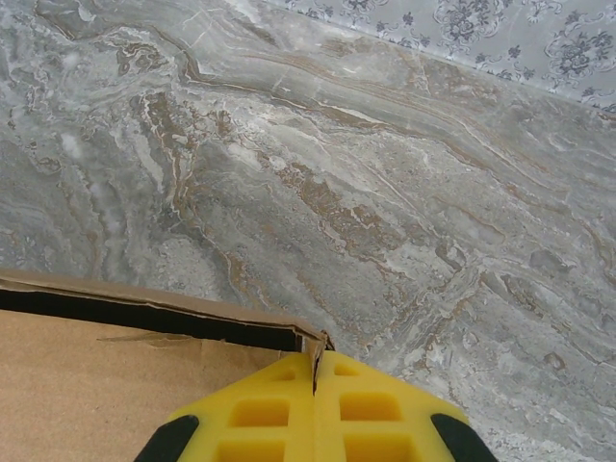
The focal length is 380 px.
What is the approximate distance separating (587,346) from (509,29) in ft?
0.989

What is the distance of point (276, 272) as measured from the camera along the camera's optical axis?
0.962 feet

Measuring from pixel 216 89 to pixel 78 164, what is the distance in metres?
0.145

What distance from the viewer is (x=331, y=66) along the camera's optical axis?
0.390 metres

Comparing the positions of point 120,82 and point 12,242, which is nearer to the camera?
point 12,242

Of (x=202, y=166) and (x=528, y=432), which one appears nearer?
(x=528, y=432)

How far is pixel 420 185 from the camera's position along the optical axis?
0.332m

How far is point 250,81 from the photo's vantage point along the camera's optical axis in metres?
0.377

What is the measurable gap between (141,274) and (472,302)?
0.838 feet

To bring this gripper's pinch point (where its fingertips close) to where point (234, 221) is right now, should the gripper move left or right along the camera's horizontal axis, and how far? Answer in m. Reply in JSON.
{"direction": "left", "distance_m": 0.063}

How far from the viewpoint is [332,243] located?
0.306m

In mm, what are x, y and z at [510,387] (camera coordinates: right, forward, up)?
(142, 263, -110)

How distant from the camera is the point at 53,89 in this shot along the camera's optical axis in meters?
0.365

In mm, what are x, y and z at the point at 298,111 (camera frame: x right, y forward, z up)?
(-10, 363, 116)

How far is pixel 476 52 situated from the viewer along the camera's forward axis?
401 mm

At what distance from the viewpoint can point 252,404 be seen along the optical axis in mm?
72

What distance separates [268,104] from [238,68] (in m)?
0.057

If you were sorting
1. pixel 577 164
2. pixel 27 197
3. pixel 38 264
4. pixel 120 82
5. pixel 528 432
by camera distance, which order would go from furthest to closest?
pixel 120 82, pixel 577 164, pixel 27 197, pixel 38 264, pixel 528 432

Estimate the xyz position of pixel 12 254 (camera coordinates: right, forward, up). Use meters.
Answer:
(-0.234, 0.293, -0.018)

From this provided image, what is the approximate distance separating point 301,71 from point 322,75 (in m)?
0.022

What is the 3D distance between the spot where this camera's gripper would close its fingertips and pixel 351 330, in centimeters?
19.0

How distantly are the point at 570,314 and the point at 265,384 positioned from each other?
30.0 centimetres

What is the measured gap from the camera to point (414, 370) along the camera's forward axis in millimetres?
266

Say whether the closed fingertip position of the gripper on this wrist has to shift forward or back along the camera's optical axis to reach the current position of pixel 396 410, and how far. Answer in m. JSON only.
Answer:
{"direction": "back", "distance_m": 0.026}

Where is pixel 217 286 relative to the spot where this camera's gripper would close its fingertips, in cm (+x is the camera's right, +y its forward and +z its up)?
(-7.2, 19.4, -0.7)

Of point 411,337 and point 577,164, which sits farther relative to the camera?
point 577,164

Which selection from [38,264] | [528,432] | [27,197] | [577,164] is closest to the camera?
[528,432]
